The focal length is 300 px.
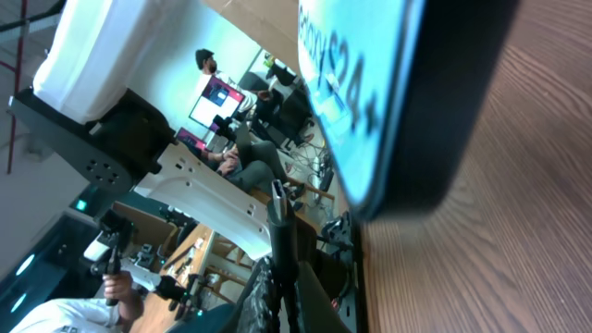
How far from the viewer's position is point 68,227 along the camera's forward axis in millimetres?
4300

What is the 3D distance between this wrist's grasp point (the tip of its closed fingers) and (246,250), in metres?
0.335

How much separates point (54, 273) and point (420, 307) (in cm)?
527.5

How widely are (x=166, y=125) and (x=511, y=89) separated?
47.8 centimetres

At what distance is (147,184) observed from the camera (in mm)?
337

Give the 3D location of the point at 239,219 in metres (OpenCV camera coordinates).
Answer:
(-0.070, 0.070, 0.389)

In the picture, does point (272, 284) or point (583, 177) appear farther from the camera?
point (583, 177)

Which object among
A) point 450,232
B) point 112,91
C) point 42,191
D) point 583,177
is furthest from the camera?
point 42,191

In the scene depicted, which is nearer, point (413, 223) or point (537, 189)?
point (537, 189)

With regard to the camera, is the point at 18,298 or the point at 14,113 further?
the point at 18,298

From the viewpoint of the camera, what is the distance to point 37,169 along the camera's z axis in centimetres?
425.7

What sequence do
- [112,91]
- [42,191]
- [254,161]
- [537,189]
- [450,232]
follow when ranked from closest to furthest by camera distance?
[112,91]
[537,189]
[450,232]
[254,161]
[42,191]

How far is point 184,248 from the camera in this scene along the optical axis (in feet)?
7.256

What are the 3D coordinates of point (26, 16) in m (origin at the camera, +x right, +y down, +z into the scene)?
(-2.778, -1.550, 3.104)

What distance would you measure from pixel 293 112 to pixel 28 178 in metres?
3.873

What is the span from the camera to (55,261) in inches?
163.17

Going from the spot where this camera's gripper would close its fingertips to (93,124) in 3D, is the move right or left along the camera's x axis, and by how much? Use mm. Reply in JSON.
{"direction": "left", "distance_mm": 199}

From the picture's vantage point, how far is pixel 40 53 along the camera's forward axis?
3.403m

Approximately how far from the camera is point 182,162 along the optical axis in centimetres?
35.3

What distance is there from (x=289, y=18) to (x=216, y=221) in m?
0.620

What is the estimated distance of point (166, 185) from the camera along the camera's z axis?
34.4 cm

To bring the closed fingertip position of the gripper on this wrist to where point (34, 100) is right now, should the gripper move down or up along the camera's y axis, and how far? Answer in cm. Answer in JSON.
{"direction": "up", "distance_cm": 9.4}

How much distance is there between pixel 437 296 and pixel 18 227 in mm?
5391

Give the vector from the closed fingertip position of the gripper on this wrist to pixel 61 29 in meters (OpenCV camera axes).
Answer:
(-0.183, -0.143, 0.141)

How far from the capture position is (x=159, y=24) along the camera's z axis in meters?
0.238

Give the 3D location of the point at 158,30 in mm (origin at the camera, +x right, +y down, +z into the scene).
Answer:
(-110, -111, 244)

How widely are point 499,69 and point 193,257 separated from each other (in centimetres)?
178.6
